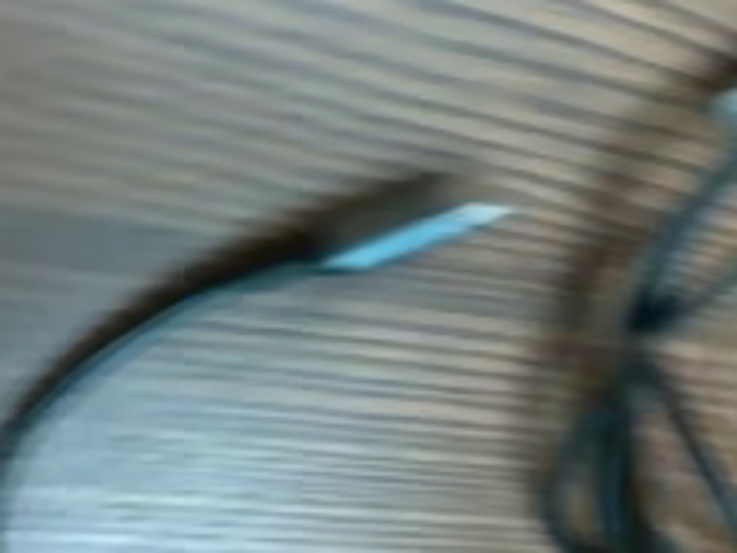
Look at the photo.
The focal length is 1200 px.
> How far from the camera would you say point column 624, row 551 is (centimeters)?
~25.2 centimeters
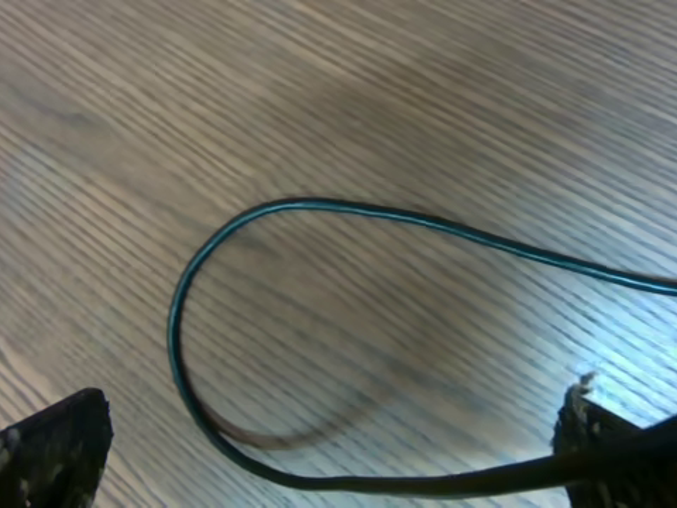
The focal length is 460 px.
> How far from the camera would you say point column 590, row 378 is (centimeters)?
~16.8 centimeters
